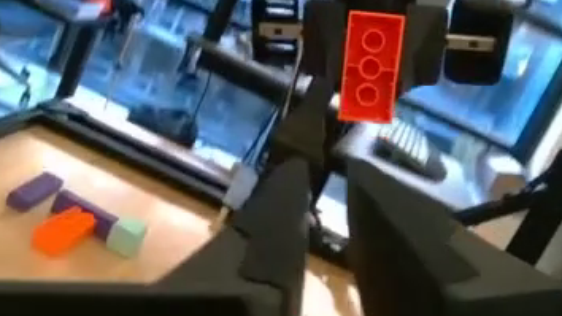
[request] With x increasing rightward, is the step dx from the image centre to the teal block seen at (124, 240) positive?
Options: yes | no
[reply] no
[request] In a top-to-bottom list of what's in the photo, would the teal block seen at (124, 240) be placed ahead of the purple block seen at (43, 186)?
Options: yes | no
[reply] no
